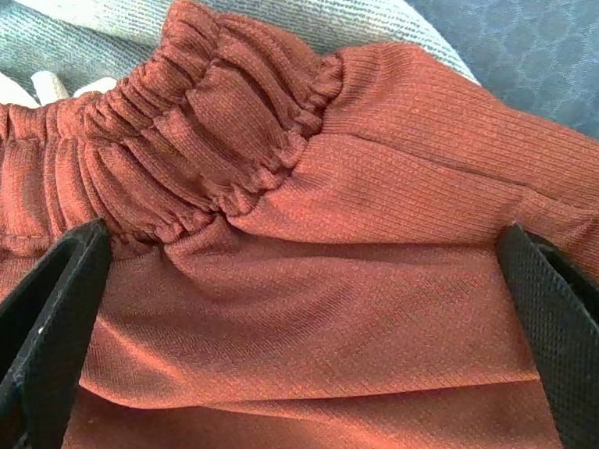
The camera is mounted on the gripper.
**What distance is the surface at (195, 59) from the camera at (inches)? No need to be exact. Digits only.**
4

**The surface at (369, 386) — depth (inches)? No need to be exact. Digits only.**
4

**Can you tell how far the surface at (167, 70) is from the camera (inches)? No need to be exact. Digits only.**
4

**How far is the surface at (131, 33) from me, looking through this camera (inches)? No need to be exact. Digits only.**
5

**the depth at the surface at (51, 171) (inches)? No need to be exact. Digits only.**
5

**Give me the range from the camera to the surface at (218, 316). Use inches. No need to be exact. Digits only.**
5

